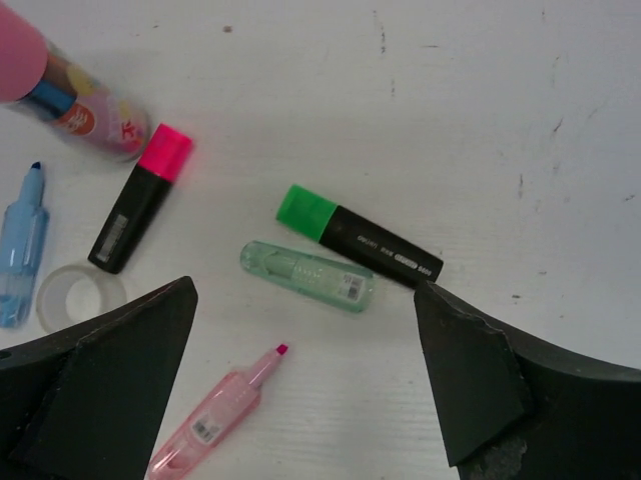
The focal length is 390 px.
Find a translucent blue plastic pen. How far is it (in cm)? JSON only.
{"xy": [25, 224], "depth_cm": 26.5}
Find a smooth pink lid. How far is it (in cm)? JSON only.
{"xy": [167, 150], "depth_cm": 25.8}
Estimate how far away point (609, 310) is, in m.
0.230
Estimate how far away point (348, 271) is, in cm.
23.7
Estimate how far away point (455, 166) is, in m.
0.250
